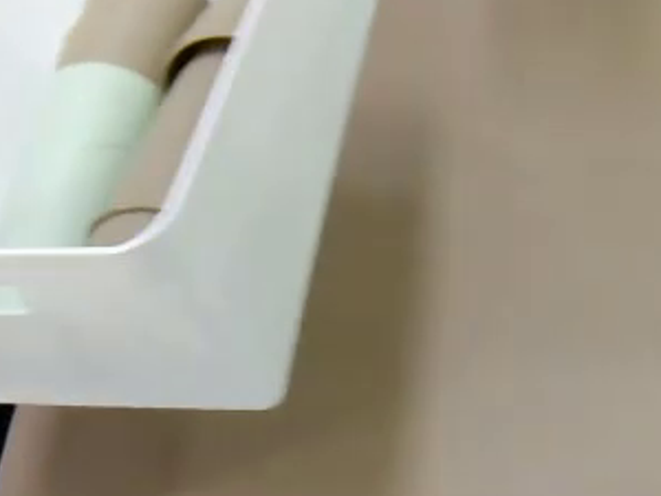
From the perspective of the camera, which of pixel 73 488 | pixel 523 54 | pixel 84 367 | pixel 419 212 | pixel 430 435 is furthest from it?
pixel 523 54

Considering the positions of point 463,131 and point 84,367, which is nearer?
point 84,367

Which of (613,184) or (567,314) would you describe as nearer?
(567,314)

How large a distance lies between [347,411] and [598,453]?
18.1 centimetres

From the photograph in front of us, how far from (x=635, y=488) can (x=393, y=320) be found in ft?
0.724

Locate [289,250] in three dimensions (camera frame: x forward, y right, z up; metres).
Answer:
(0.381, -0.020, -0.001)

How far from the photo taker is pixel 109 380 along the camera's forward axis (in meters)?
0.354

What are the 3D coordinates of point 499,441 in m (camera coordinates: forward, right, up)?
(0.519, 0.112, -0.130)

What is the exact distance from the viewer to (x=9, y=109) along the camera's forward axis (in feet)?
1.562

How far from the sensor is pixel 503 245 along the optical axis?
24.26 inches

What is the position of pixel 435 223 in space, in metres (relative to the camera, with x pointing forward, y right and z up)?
(0.649, 0.084, 0.020)

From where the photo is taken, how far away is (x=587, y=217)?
0.612 metres

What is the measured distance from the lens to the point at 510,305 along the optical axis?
58.2 centimetres

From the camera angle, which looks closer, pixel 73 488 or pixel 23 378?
pixel 23 378

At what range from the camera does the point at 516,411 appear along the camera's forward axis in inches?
20.82

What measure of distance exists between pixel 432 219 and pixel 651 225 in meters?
0.176

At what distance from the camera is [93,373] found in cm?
35.1

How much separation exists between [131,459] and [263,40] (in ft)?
1.224

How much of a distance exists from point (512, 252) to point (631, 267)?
0.093 meters

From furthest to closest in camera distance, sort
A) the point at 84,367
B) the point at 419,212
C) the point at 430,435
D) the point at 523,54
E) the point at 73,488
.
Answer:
the point at 523,54
the point at 419,212
the point at 73,488
the point at 430,435
the point at 84,367

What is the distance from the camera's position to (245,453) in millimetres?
568

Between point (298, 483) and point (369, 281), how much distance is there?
6.79 inches

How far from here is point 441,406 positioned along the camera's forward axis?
548 millimetres
